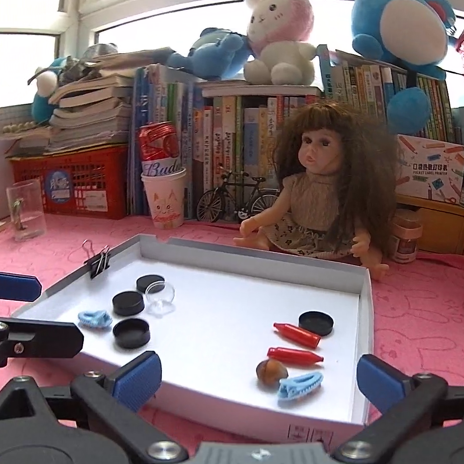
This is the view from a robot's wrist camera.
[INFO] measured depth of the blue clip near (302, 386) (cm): 22.7
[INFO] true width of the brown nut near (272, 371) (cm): 2.3
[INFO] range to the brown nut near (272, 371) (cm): 23.6
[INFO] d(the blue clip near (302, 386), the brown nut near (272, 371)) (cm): 2.5
